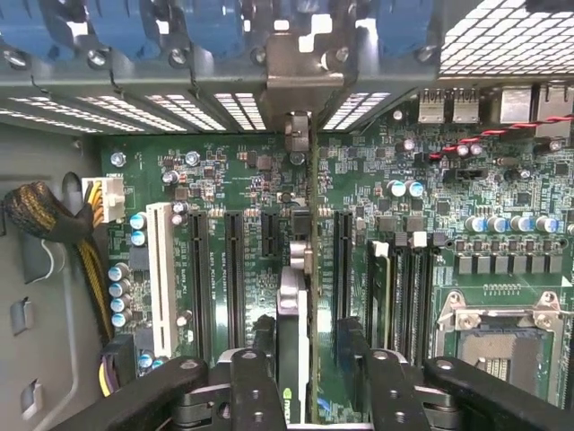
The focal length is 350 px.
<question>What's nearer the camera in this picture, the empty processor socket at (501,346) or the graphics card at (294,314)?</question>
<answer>graphics card</answer>
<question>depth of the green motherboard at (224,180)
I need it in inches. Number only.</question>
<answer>7.9</answer>
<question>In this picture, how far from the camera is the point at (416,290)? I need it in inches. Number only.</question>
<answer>8.1</answer>
